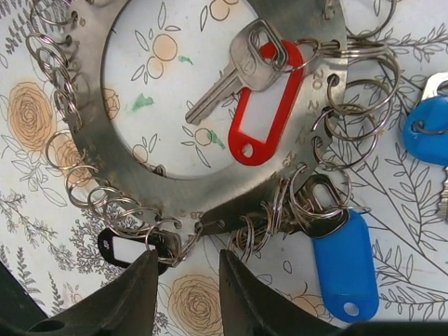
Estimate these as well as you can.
Operator: With the camera looking straight north, which compass direction, west or east, leads from the black tag at (x=129, y=248) toward the blue-tagged key at (x=342, y=253)?
Robot: east
Operator: If this image had been mistakenly mirrored left-to-right, on which side of the black tag at (x=129, y=248) would the blue-tagged key at (x=342, y=253) appear, right or left?
Robot: left
Operator: Printing this photo line by line beginning at the top, would the blue-tagged key at (x=342, y=253) start printing earlier than the red-tagged key at (x=251, y=150)?
Robot: no
